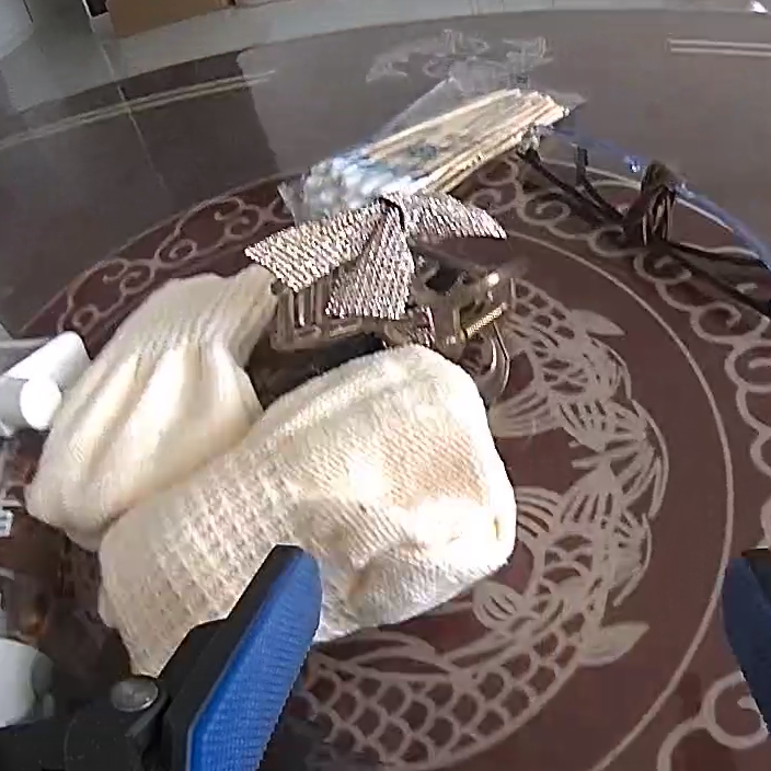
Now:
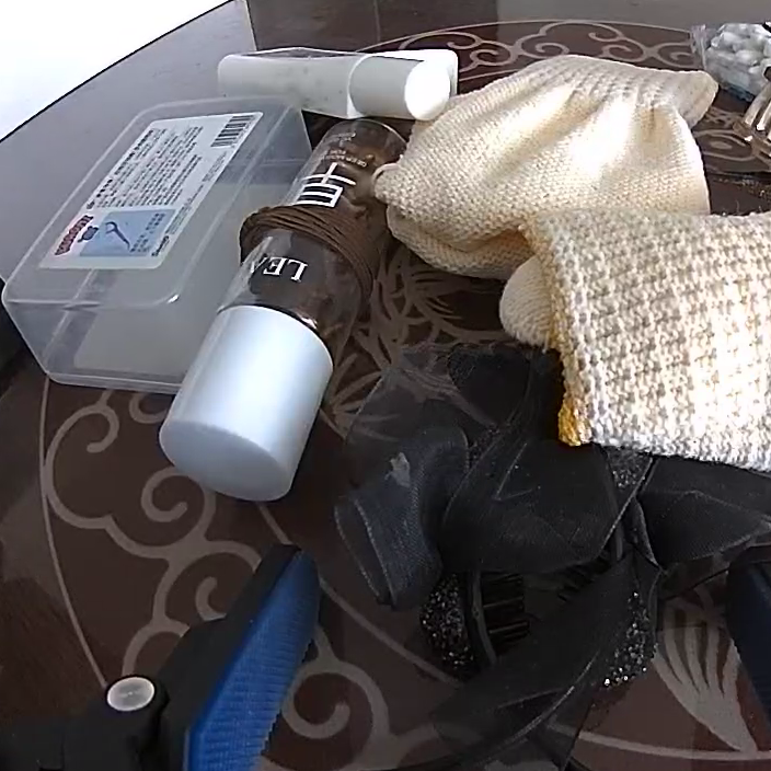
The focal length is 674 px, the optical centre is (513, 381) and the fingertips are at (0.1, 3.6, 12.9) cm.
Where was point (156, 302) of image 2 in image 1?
out of view
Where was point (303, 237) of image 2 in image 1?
out of view
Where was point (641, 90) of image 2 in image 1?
[191, 328]
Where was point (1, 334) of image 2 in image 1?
out of view
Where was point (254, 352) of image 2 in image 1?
out of view
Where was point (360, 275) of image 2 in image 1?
[44, 573]
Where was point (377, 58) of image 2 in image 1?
[7, 381]
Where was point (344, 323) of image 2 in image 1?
[44, 614]
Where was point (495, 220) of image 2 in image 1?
[100, 512]
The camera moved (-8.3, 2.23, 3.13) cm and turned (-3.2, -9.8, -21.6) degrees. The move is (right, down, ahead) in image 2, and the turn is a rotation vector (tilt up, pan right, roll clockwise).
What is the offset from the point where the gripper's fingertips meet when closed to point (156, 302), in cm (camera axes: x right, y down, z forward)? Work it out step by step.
Match in image 1: out of view, so can't triangulate
Estimated depth ≈ 12.5 cm
Right of the camera ≈ -7.4 cm
Down from the camera ≈ -1.6 cm
From the fingertips = (right, down, depth) - fingertips = (-7.4, -1.6, 12.5) - (0.1, 3.6, 12.9) = (-7.5, -5.2, -0.4) cm
Would closing now pinch that exact spot? no
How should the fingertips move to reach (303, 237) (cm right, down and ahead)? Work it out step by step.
Match in image 1: out of view, so can't triangulate
Estimated depth ≈ 13.9 cm
Right of the camera ≈ -4.6 cm
Down from the camera ≈ -3.1 cm
From the fingertips = (right, down, depth) - fingertips = (-4.6, -3.1, 13.9) - (0.1, 3.6, 12.9) = (-4.7, -6.7, 1.0) cm
Would closing now pinch that exact spot? no
